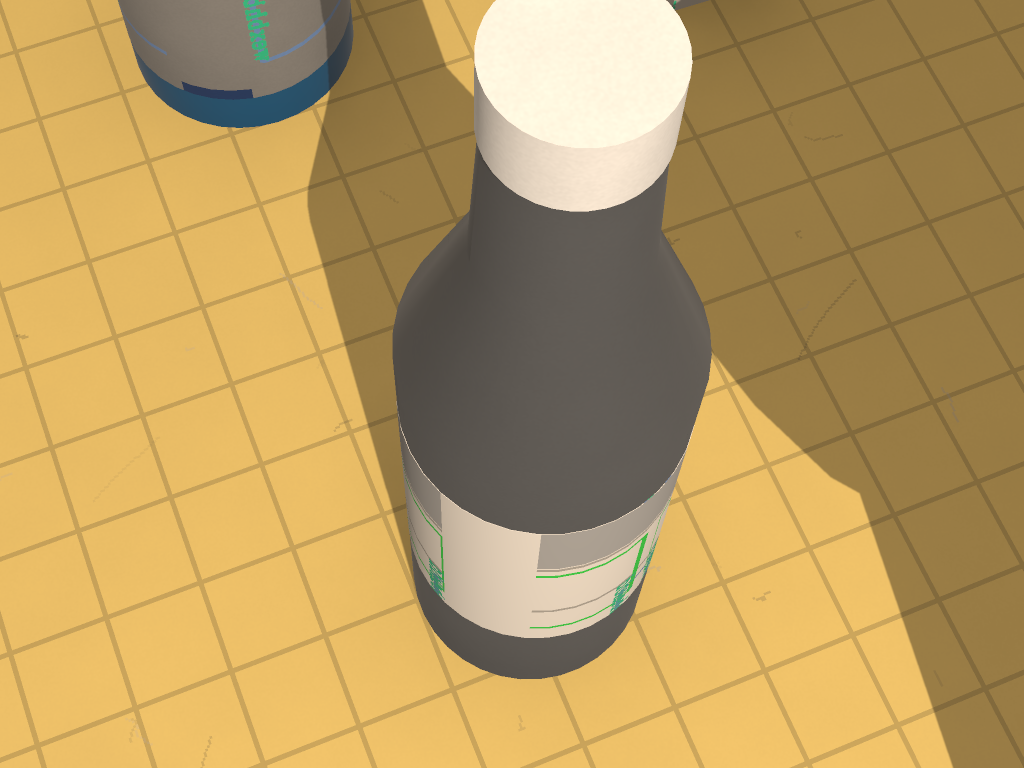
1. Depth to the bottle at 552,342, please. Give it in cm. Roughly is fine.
28 centimetres.
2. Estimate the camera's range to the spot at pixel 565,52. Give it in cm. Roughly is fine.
23 centimetres.
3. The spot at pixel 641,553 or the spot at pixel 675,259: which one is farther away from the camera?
The spot at pixel 641,553.
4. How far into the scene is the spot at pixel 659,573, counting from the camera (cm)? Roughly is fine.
44 centimetres.
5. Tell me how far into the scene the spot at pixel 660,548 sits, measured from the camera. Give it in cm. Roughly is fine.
45 centimetres.
